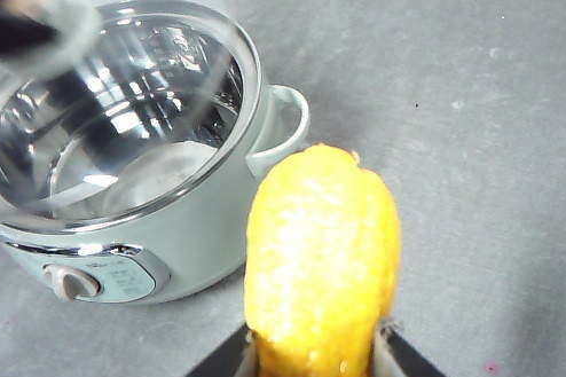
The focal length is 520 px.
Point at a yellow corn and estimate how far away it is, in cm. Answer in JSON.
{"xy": [319, 272], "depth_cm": 11.8}
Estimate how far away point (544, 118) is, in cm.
49.0
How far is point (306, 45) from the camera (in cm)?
59.0
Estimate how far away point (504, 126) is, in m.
0.492
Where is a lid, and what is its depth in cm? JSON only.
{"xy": [13, 101], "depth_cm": 41.5}
